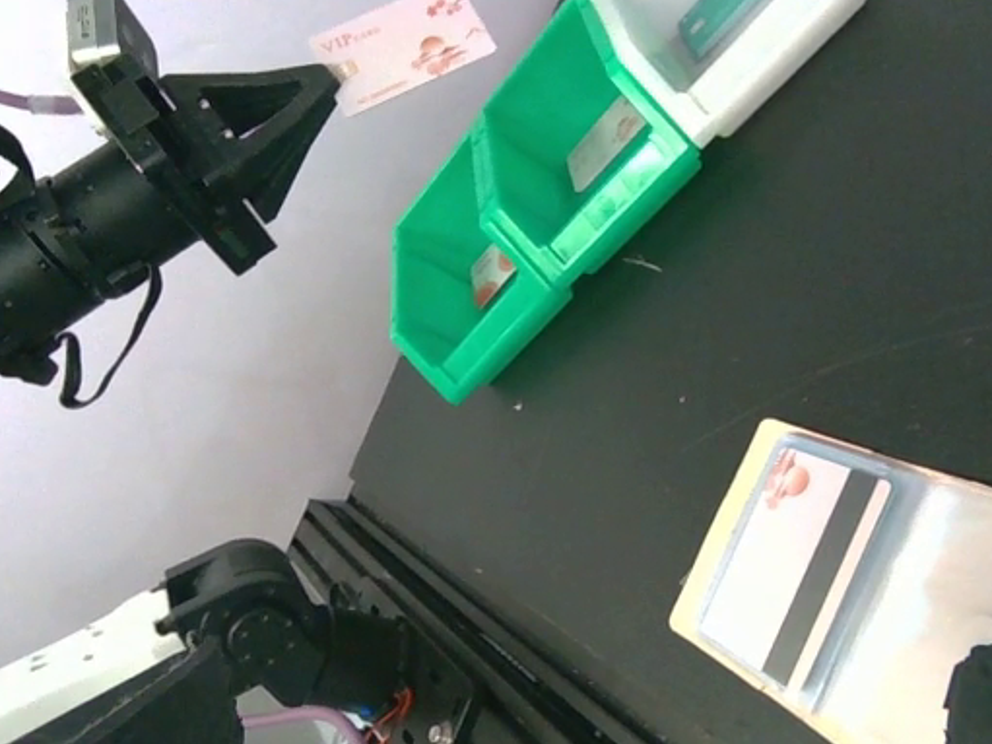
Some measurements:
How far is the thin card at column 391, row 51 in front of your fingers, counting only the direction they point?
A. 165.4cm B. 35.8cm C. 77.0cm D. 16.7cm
B. 35.8cm
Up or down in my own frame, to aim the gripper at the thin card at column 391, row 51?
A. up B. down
A. up
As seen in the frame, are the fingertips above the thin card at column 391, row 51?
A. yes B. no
B. no
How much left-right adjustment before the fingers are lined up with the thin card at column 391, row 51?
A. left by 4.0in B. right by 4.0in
A. left by 4.0in
